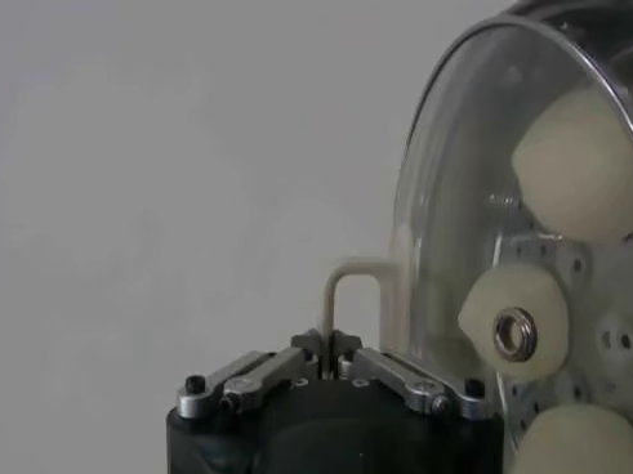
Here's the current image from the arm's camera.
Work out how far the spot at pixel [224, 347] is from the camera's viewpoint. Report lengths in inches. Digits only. 19.2
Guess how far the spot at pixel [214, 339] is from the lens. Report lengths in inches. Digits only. 19.2
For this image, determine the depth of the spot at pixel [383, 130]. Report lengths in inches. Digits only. 20.0
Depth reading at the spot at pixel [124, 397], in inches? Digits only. 19.1
